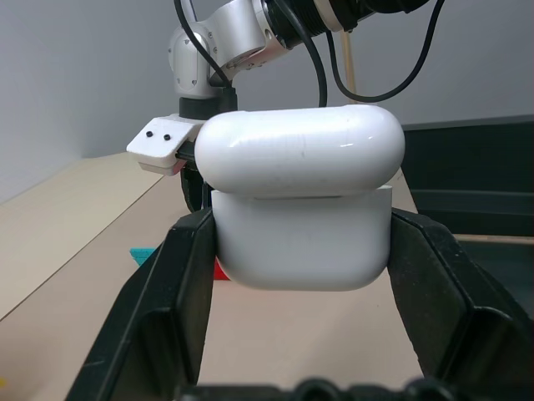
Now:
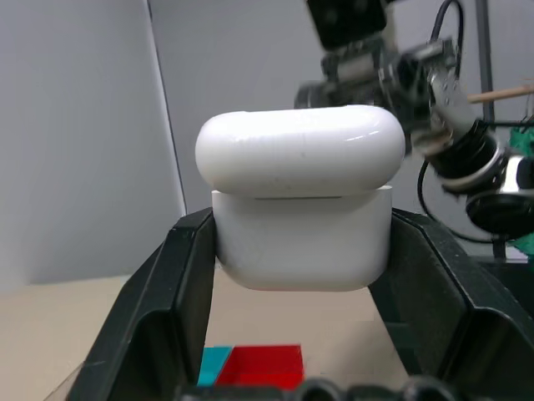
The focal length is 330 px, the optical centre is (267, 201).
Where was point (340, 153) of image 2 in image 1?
moved
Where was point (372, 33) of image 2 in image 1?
out of view
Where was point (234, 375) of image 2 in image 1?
hidden
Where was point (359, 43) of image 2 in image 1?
out of view
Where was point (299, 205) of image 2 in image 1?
moved
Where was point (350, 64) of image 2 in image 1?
out of view
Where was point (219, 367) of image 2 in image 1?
hidden
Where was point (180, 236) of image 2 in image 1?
on the gripper
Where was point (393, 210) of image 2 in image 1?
on the gripper
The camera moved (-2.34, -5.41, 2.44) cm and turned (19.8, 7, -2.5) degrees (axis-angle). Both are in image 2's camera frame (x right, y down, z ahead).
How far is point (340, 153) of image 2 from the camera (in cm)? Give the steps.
Match in image 1: it moved, so can't triangulate
Depth by eye ≈ 7.4 cm
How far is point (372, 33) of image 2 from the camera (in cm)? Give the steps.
Match in image 1: out of view, so can't triangulate
Depth by eye ≈ 18.2 cm
